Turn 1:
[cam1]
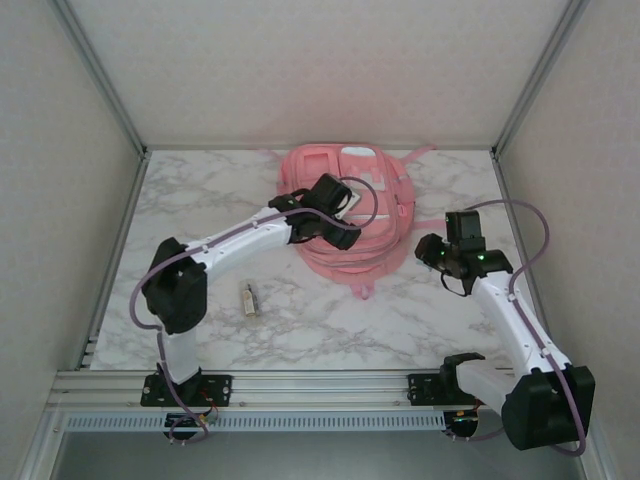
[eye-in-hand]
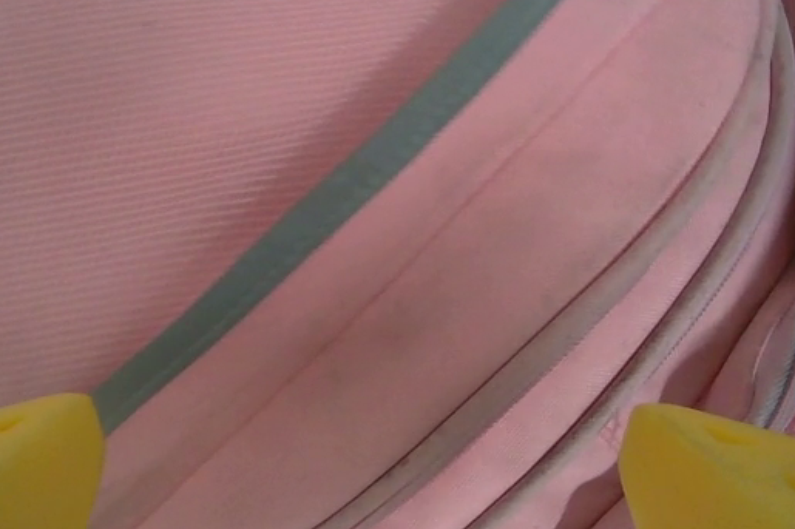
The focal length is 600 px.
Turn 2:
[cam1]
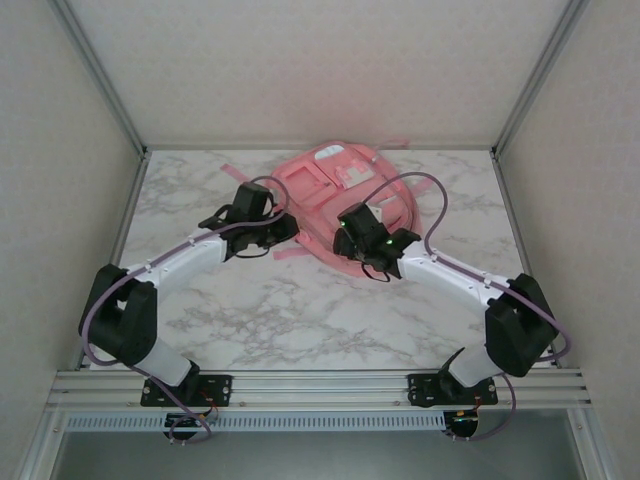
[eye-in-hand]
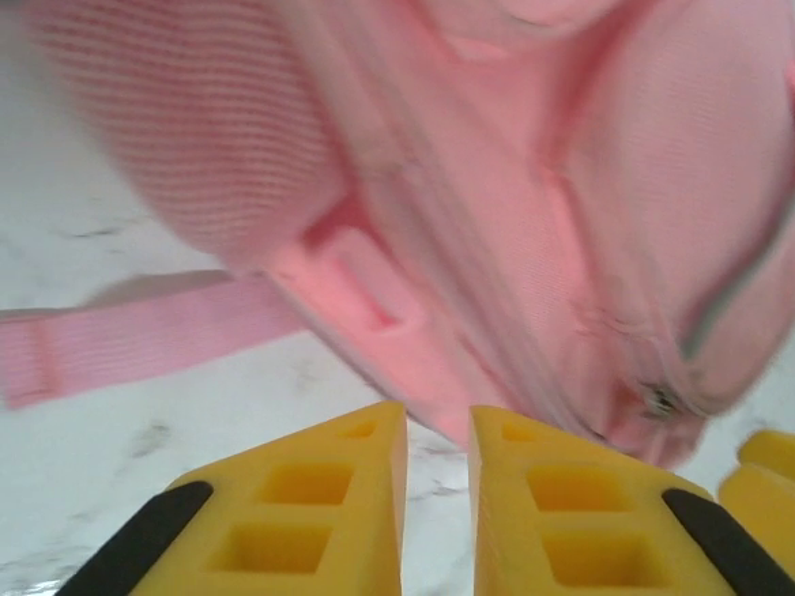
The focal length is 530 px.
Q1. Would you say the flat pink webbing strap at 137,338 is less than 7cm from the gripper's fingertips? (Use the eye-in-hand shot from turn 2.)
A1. No.

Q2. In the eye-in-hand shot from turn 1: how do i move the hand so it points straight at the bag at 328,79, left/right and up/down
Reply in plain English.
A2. 0.8cm to the left and 4.0cm up in the tool frame.

